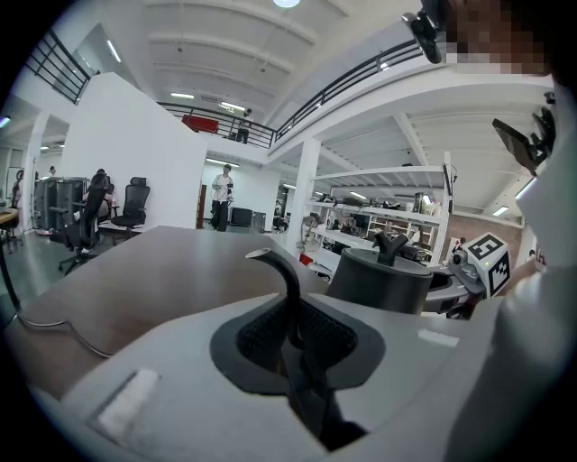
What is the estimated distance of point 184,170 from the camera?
205.4 centimetres

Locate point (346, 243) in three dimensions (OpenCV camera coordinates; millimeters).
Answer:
(653, 182, 1494)

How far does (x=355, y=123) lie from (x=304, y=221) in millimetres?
1683

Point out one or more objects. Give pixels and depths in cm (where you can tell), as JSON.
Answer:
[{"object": "brown wooden tabletop", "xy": [171, 261], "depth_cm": 37.2}, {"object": "kettle lid", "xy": [389, 246]}]

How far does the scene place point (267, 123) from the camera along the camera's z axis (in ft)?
16.813

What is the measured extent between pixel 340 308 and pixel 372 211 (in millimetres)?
1434

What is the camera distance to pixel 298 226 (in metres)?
2.299

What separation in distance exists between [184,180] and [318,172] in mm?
4062

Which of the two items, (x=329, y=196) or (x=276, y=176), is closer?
(x=329, y=196)

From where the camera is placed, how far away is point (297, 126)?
94.46 inches

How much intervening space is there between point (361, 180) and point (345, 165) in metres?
1.666

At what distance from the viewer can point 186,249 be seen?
49.6 centimetres

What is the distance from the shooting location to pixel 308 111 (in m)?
2.817

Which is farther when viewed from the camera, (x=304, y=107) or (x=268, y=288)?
(x=304, y=107)

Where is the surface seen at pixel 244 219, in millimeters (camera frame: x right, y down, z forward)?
(-1639, -280, 4784)

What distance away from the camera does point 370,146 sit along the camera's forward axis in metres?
2.322

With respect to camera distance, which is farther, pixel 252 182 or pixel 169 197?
pixel 252 182

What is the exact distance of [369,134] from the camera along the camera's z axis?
1.975 m
